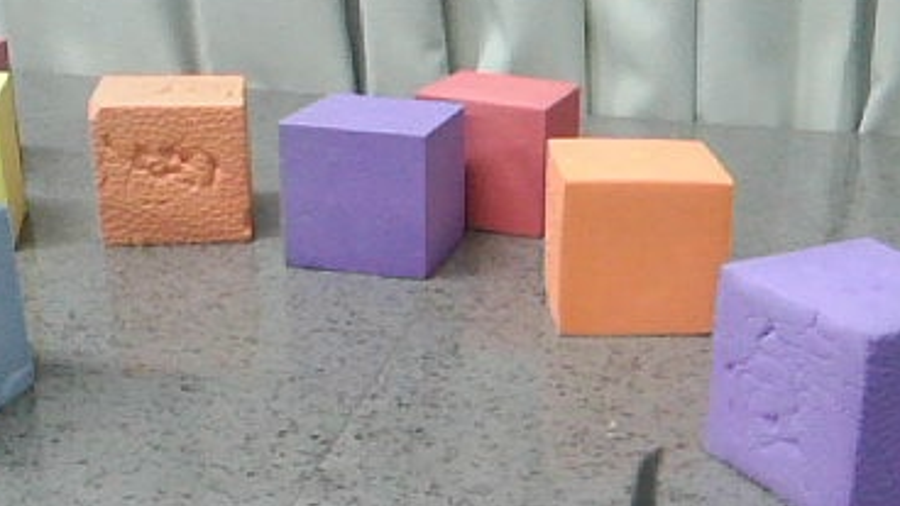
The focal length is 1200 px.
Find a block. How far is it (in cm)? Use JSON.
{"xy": [637, 238], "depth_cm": 42.4}
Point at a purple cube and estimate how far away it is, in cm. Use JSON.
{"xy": [862, 358], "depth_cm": 29.9}
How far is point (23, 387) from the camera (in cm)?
37.5
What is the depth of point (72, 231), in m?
0.516
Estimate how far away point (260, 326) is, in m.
0.434
